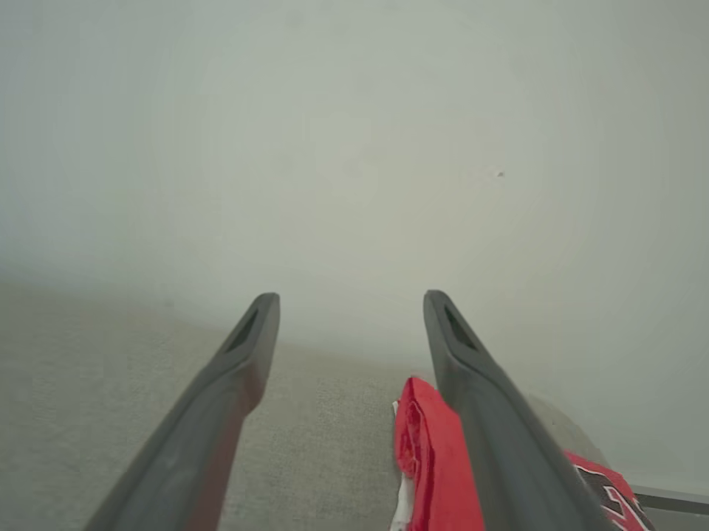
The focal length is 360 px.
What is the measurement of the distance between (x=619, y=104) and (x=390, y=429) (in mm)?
438

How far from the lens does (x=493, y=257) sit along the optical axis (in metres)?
0.484

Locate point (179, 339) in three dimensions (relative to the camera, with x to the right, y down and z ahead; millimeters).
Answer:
(-168, 71, 347)

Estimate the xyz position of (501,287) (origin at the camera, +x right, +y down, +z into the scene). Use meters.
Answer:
(0.204, 0.031, 0.498)

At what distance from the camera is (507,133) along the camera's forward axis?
43.1 cm

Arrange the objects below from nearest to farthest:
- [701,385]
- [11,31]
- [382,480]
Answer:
1. [382,480]
2. [11,31]
3. [701,385]

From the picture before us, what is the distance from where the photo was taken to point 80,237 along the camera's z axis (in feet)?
1.684

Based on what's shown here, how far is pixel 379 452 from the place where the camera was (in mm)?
269

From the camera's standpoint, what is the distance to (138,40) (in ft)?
1.390

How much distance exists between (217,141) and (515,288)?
43.4 centimetres

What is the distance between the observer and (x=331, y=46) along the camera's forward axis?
41.4 centimetres

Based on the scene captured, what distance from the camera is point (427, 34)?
0.403 m

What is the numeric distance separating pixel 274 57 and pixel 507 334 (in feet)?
1.540

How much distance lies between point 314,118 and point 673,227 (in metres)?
0.476

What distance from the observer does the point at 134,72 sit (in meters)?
0.436

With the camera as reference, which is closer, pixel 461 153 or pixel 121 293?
pixel 461 153

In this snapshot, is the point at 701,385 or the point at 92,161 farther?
the point at 701,385

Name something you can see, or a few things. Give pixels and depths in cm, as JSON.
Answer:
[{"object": "pale wall", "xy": [364, 147], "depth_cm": 44.8}, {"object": "garment", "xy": [430, 450], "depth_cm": 22.5}]
